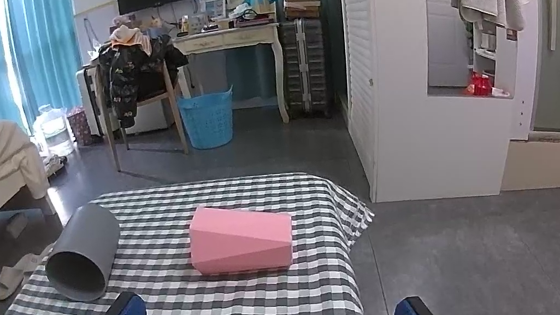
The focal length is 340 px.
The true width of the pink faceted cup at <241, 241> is 6.3 centimetres.
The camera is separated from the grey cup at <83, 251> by 30.0 centimetres.
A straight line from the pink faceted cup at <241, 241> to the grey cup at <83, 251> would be 16.2 centimetres long.
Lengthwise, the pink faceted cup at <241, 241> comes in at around 9.8 centimetres.
